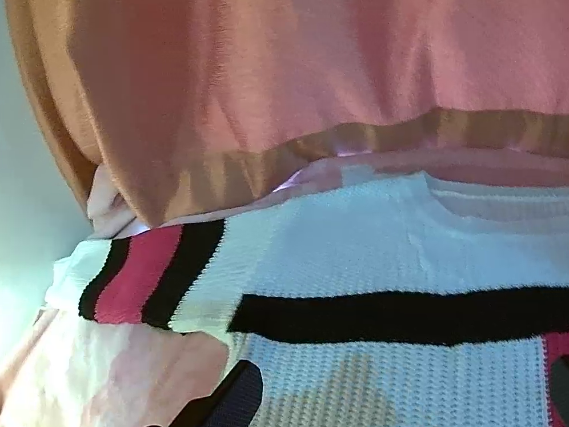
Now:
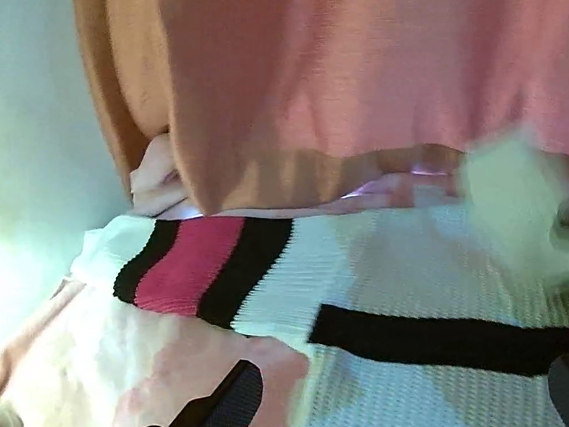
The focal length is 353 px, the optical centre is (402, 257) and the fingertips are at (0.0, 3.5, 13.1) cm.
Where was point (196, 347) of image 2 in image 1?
[142, 351]
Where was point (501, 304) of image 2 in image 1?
[421, 273]
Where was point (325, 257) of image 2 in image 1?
[250, 250]
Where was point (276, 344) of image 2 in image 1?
[206, 339]
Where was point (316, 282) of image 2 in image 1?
[240, 275]
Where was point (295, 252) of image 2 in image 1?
[226, 249]
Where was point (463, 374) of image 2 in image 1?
[386, 349]
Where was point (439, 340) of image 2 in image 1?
[357, 316]
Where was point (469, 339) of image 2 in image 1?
[388, 312]
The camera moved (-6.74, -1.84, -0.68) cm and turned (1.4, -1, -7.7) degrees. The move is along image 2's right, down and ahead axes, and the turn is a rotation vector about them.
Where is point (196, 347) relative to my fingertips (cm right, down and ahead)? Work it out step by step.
In image 1: (142, 351)
Lens distortion: too large to triangulate
Depth ≈ 26.7 cm
Right of the camera ≈ -18.2 cm
Down from the camera ≈ 8.0 cm
Offset = (right, down, depth) − fingertips = (-18.2, 8.0, 26.7) − (0.0, 3.5, 13.1) = (-18.2, 4.5, 13.6) cm
Between the fingers? no
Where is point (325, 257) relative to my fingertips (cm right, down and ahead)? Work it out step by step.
In image 1: (250, 250)
Lens distortion: too large to triangulate
Depth ≈ 32.9 cm
Right of the camera = (x − centre x) × depth / focal length = (325 − 402) × 32.9 / 353 = -7.2 cm
Down from the camera = (y − centre y) × depth / focal length = (257 − 257) × 32.9 / 353 = 0.0 cm
Offset = (right, down, depth) − fingertips = (-7.2, 0.0, 32.9) − (0.0, 3.5, 13.1) = (-7.2, -3.5, 19.8) cm
Between the fingers? no
